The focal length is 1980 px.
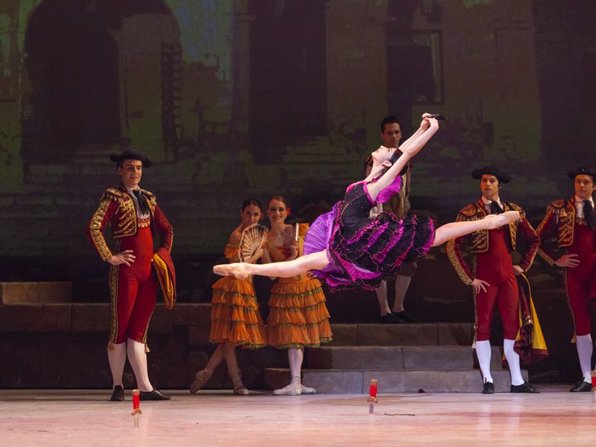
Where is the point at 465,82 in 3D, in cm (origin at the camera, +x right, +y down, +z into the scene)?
(154, -130, 1822)

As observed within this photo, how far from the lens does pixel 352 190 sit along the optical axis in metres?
11.7

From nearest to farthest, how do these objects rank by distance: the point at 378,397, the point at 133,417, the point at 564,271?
the point at 133,417 < the point at 378,397 < the point at 564,271

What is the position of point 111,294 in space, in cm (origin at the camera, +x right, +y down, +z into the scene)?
(-128, 49, 1364)

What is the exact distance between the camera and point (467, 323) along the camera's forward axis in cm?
1672

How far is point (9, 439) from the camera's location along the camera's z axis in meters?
8.88

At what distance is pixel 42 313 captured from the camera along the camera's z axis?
16074 millimetres

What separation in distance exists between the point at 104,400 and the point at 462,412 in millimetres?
3255

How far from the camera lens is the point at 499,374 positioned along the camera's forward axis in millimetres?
15003

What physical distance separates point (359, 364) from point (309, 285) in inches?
31.1

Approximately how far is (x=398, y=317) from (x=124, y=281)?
3737mm

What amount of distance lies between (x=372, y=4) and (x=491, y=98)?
139 cm

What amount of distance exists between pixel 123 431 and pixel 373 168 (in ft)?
10.0

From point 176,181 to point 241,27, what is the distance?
1569 mm

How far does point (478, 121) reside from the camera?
18176mm

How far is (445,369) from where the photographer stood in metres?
15.1

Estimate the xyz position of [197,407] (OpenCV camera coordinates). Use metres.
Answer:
(-0.63, 1.14, 12.33)

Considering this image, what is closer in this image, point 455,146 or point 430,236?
point 430,236

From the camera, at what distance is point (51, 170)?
1782 cm

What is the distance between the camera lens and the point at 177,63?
18138 millimetres

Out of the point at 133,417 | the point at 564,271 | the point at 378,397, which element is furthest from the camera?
the point at 564,271

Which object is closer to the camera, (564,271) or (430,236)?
(430,236)

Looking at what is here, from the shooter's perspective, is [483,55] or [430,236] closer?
[430,236]
